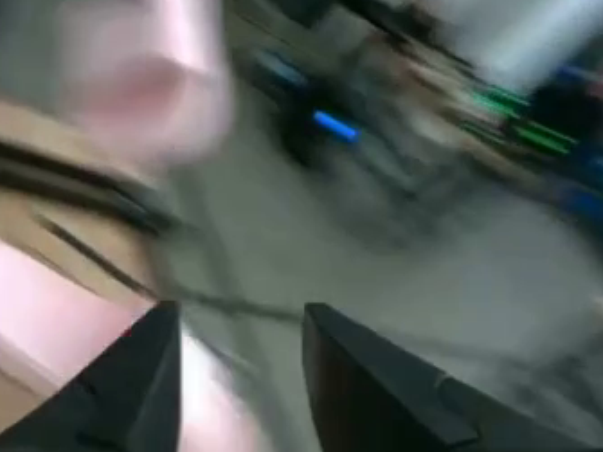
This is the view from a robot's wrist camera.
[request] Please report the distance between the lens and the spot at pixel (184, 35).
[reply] Approximately 35.0 cm.
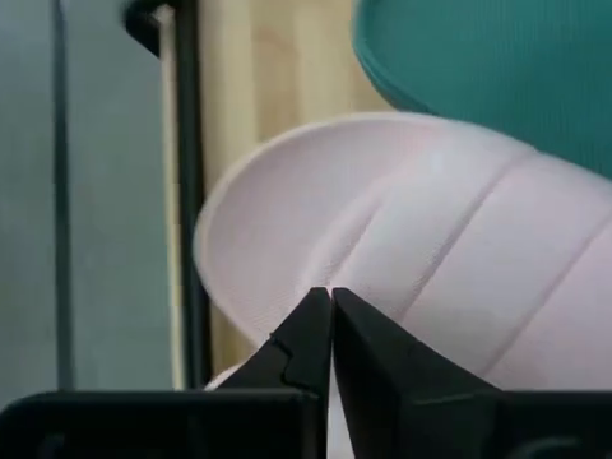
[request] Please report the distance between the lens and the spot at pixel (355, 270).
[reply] Approximately 12.3 cm.
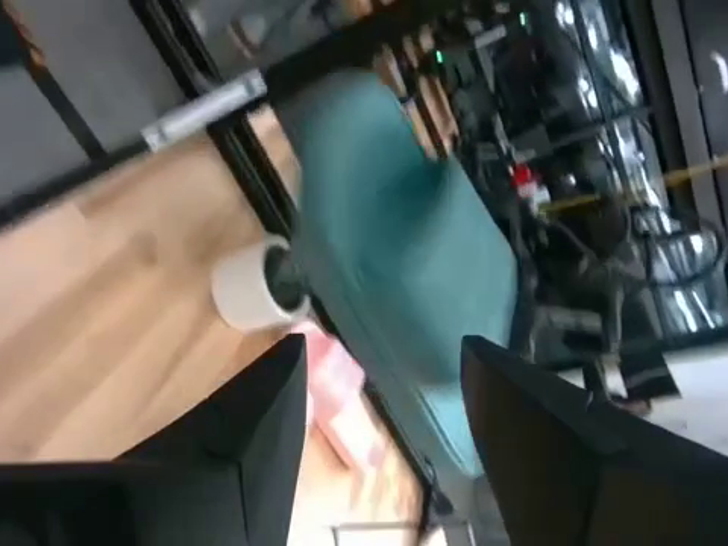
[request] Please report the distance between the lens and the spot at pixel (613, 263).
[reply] Approximately 38.7 cm.
